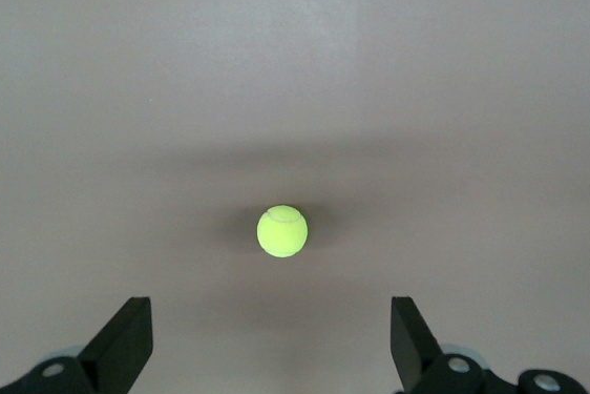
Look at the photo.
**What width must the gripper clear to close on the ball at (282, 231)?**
2.5 inches.

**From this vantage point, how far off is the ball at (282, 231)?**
18.9 inches.

